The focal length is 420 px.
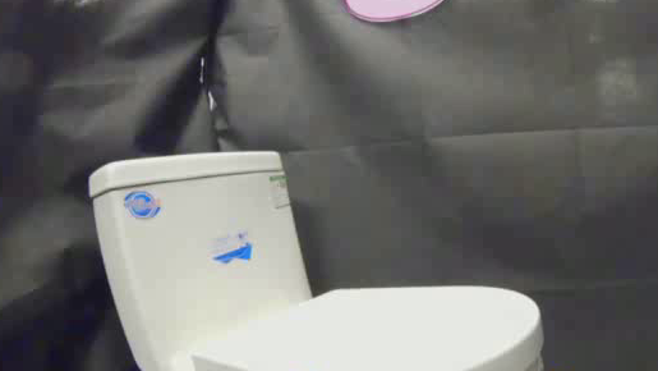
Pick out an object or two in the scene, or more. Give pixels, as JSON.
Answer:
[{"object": "white lid", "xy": [381, 343]}]

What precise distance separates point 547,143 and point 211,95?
78.3 centimetres

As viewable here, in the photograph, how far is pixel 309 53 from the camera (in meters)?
0.93

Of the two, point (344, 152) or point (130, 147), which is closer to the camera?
point (130, 147)

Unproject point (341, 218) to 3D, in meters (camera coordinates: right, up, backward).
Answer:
(0.027, -0.081, -0.916)

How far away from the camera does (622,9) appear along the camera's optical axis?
62.6cm

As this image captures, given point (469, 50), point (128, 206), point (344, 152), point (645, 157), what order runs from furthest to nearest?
point (344, 152) > point (469, 50) > point (645, 157) > point (128, 206)

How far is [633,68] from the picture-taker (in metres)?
0.63

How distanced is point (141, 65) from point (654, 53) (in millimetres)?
1057

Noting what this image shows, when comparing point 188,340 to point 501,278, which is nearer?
point 188,340

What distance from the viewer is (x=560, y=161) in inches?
27.82

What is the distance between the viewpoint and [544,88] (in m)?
0.71

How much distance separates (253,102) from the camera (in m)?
0.98

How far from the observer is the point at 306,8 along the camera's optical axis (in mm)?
926

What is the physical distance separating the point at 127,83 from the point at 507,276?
0.91 meters

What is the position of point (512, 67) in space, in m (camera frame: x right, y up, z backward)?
(0.344, 0.276, -0.736)

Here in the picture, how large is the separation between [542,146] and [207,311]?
0.67m

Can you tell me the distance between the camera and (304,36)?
36.87 inches
